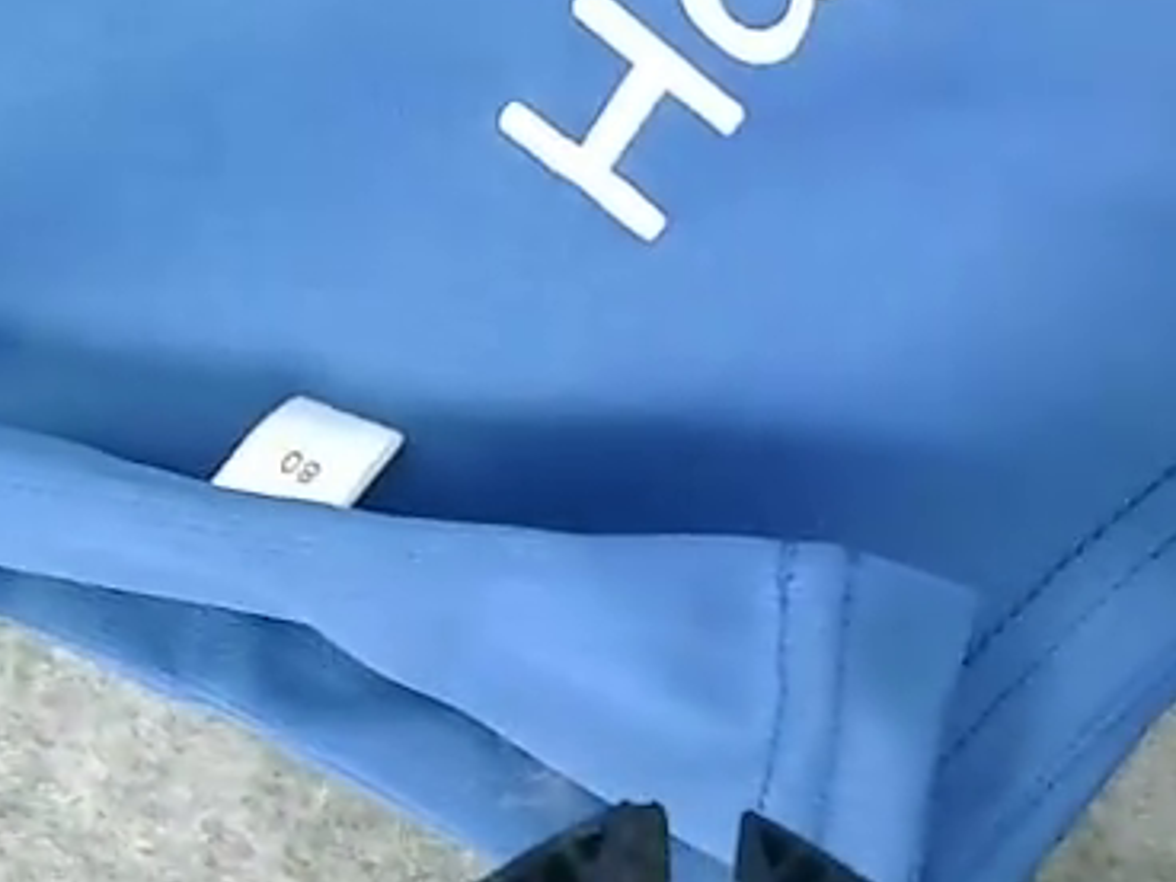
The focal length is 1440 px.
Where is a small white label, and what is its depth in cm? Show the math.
Location: (311, 452)
Opposite edges: (243, 440), (388, 462)
Span in pixels = √((388 - 243)² + (462 - 440)²) = 147 px
Physical span ≈ 1.7 cm
Distance = focal length · physical span / span in pixels = 1440 · 1.7 / 147 = 16.7 cm
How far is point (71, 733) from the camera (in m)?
0.197
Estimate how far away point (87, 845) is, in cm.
20.5
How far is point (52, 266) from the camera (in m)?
0.162
